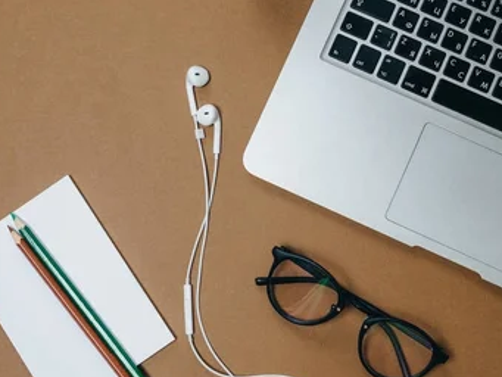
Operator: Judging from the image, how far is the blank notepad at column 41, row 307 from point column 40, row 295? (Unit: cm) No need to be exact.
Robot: roughly 1 cm
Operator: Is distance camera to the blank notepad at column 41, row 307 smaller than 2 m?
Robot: yes
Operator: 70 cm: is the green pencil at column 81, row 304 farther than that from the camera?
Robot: yes
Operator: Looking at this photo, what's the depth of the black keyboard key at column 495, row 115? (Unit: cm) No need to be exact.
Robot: roughly 82 cm
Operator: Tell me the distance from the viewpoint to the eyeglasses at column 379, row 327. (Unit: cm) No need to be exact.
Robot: roughly 84 cm
